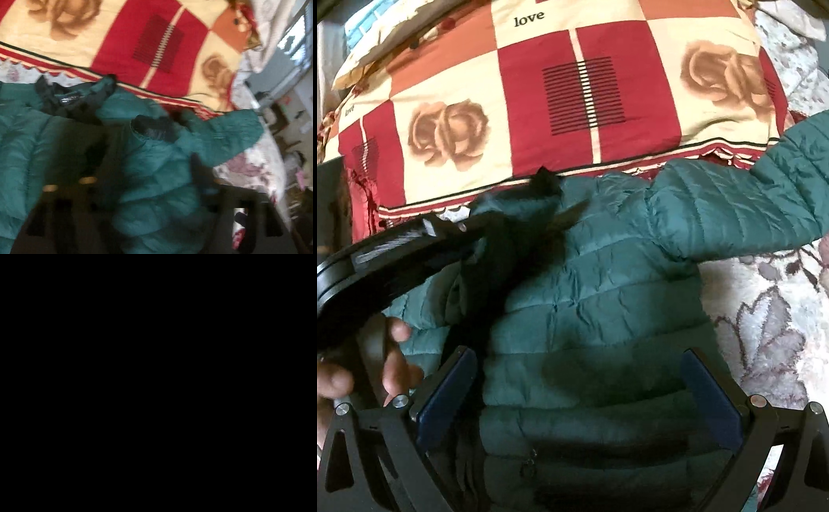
d(the surface at (193,218), the folded-in sleeve located at (156,176)) = 81 millimetres
line length the surface at (178,75) to the surface at (240,87) = 368 millimetres
the folded-in sleeve located at (156,176) depth from viewpoint = 176 millimetres
distance from camera to the surface at (193,218) = 153 millimetres
nearest pick (the surface at (43,90), the surface at (194,83)) = the surface at (43,90)
the surface at (194,83) to the surface at (43,90) dist = 386 millimetres
less depth (the surface at (94,83) vs the surface at (240,87)) = the surface at (94,83)
